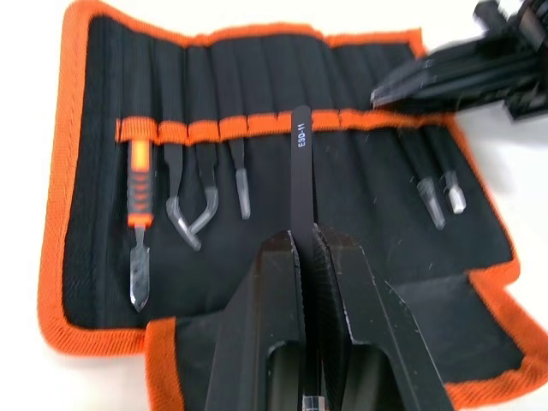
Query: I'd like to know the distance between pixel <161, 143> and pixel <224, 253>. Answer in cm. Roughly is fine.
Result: 6 centimetres.
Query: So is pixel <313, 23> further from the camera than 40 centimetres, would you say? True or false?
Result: False.
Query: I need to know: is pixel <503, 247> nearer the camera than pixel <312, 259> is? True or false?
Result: False.
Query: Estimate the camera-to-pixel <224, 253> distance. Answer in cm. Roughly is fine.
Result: 15 centimetres.
